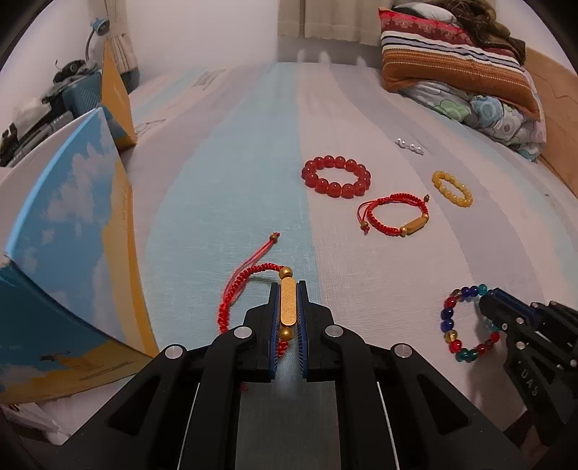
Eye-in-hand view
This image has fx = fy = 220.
Distance, the point at 363,222 to the point at 274,48 in m? Answer in JSON.
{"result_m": 1.142}

i need the depth for the point at 418,70
[m] Answer in JSON.
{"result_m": 0.516}

Seen from the camera, which is farther off, the point at 363,222 or the point at 155,115? Answer in JSON.
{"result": "point at 155,115"}

I'm checking: the point at 149,100 further than 0.33 m from the camera? Answer in JSON.
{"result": true}

Need the farther of the point at 455,212 and the point at 274,48 from the camera. Answer in JSON.
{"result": "point at 274,48"}

Report the depth value at the point at 256,136. [m] Answer in JSON.
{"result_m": 0.309}

